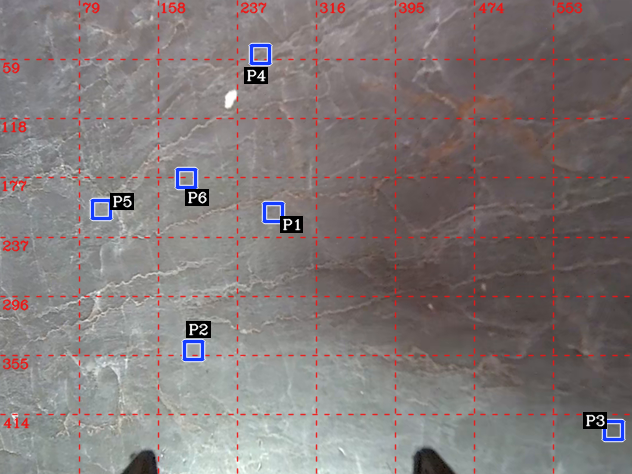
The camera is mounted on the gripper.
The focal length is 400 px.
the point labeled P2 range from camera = 16.7 centimeters
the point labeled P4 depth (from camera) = 16.8 centimeters
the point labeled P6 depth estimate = 17.3 centimeters
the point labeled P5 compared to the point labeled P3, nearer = The point labeled P3
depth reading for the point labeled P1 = 16.3 centimeters
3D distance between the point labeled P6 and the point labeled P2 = 7.0 centimeters
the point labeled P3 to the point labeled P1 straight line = 13.1 centimeters
